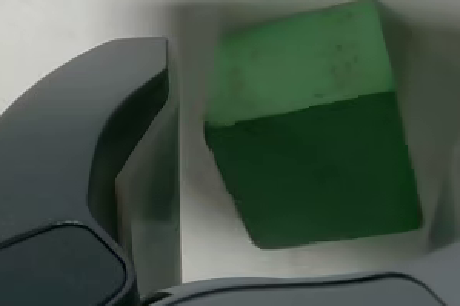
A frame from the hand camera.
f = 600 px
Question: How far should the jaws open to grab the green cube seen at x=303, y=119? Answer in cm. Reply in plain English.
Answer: The real width of the green cube seen at x=303, y=119 is roughly 3.8 cm.

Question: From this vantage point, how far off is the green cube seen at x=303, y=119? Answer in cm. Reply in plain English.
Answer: The green cube seen at x=303, y=119 appears at a camera distance of 11.9 cm.

